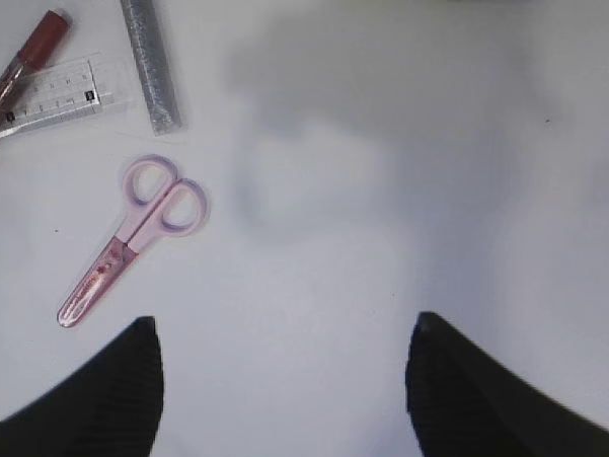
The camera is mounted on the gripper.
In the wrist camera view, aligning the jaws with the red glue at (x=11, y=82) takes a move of fifteen centimetres left and three centimetres up.
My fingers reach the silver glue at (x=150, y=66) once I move seven centimetres left, four centimetres up and nineteen centimetres forward.
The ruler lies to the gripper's left.
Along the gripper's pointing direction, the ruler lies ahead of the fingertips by twenty centimetres.
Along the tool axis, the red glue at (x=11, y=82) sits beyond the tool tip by twenty centimetres.
